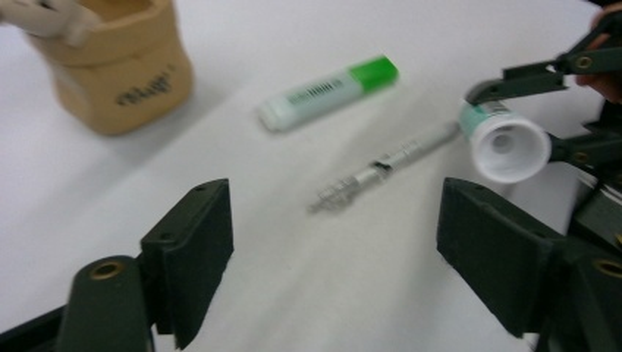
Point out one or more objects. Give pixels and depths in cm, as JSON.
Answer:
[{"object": "tan ceramic cup", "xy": [121, 69], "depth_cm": 17.3}, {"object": "slim silver pen", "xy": [380, 167], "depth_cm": 22.0}, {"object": "white table sheet", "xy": [294, 279], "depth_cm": 18.6}, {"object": "green-capped white highlighter", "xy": [329, 93], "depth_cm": 23.8}]

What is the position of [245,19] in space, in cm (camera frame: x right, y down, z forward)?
(-5.8, -14.0, 28.4)

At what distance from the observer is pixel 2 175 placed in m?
0.190

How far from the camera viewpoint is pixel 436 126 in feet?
0.840

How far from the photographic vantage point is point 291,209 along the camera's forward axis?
20.6 centimetres

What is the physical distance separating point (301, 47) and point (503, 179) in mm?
192

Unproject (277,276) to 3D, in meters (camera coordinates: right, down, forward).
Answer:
(-0.019, 0.058, 0.186)

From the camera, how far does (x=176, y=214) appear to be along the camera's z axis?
0.258 feet

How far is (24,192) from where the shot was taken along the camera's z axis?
18.7 cm

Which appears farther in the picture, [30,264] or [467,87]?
[467,87]

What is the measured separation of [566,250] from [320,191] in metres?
0.157

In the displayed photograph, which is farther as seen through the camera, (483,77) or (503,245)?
(483,77)

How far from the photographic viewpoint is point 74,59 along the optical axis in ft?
0.519

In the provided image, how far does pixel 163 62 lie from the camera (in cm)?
19.0

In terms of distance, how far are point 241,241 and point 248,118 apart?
0.304 ft

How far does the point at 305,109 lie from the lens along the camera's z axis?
9.08 inches

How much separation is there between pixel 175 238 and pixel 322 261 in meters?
0.136

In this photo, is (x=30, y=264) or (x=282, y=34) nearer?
(x=30, y=264)
